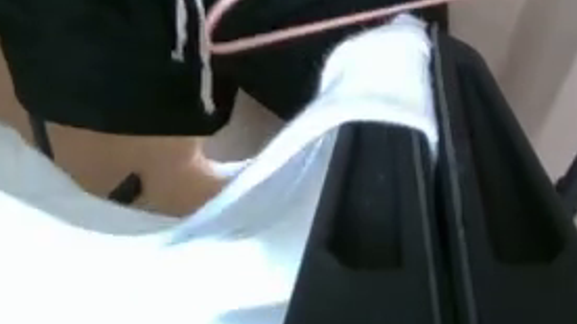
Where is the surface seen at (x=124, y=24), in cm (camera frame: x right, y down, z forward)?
(-15.1, -12.9, 64.9)

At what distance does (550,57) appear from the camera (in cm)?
94.3

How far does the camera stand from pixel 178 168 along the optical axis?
1.568m

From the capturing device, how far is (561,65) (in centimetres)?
93.2

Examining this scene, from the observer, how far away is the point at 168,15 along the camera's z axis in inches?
25.58

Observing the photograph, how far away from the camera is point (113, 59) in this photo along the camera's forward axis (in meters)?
0.685

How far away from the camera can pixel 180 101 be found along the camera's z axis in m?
0.759

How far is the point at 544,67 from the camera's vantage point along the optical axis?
959 mm

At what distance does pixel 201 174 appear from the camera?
155.9 cm

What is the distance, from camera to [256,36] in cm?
69.3
